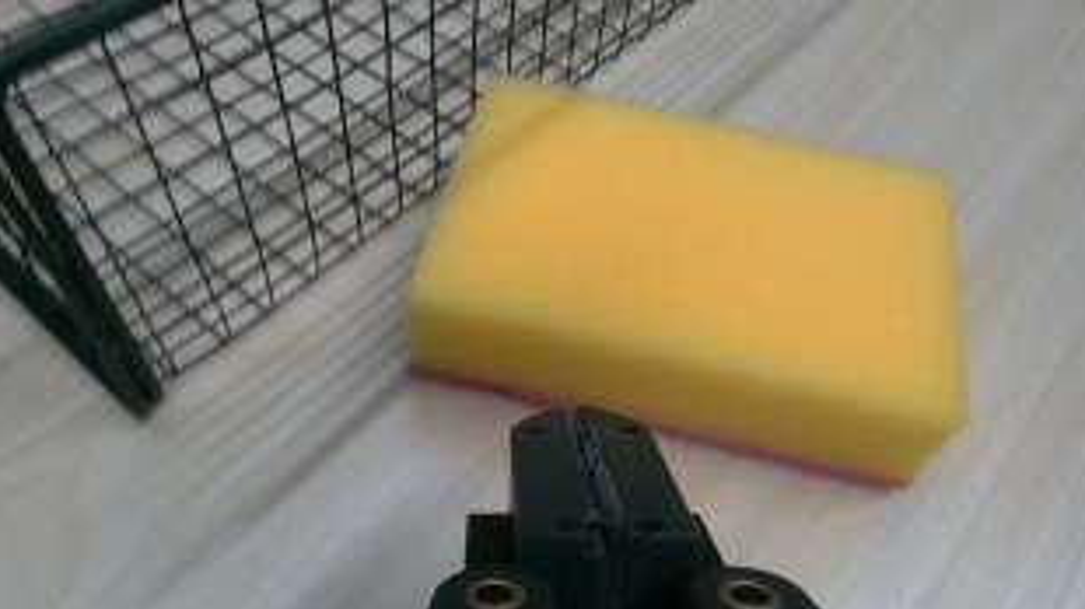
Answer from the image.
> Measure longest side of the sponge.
Approximately 108mm
